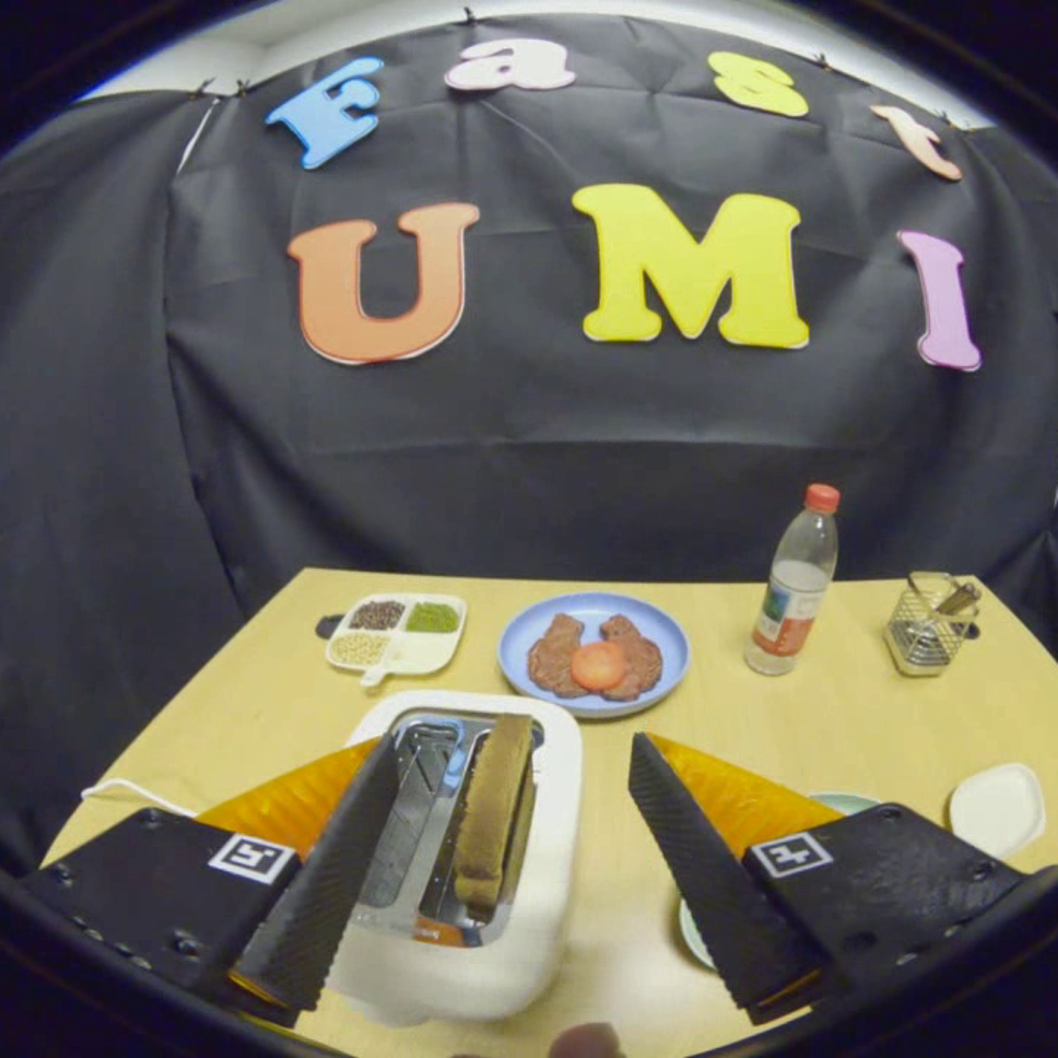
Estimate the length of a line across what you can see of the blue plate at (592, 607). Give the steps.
Real span ≈ 21.2 cm
Edge pixels: (498, 655), (688, 655)
Span in pixels = 688 - 498 = 190 px
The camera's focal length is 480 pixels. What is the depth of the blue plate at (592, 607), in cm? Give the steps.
Distance from the camera = focal length × real span / span in pixels = 480 × 21.2 / 190 = 53.6 cm
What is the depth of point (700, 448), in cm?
69.2
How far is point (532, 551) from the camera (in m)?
0.796
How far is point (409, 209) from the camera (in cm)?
56.9
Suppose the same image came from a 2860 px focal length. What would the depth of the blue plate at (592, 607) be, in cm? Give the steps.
Distance from the camera = focal length × real span / span in pixels = 2860 × 21.2 / 190 = 319.1 cm
